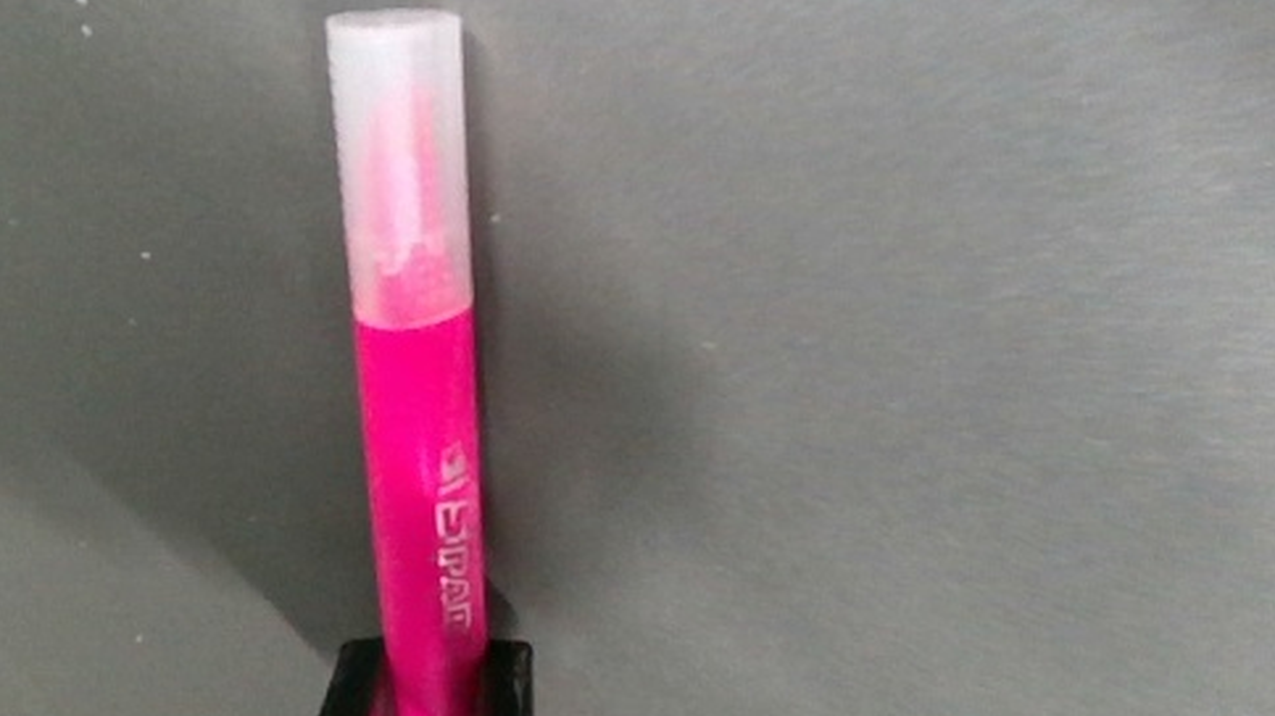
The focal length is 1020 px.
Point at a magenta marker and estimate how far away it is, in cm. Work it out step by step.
Pixel: (425, 480)
Opposite edges: (364, 440), (480, 434)
Apparent span = √((480 - 364)² + (440 - 434)²) = 116 px
Real span ≈ 1.5 cm
Distance from the camera = focal length × real span / apparent span = 1020 × 1.5 / 116 = 13.2 cm
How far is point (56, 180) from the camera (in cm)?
14.2
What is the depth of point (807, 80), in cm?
11.8
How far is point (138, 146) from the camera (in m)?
0.138
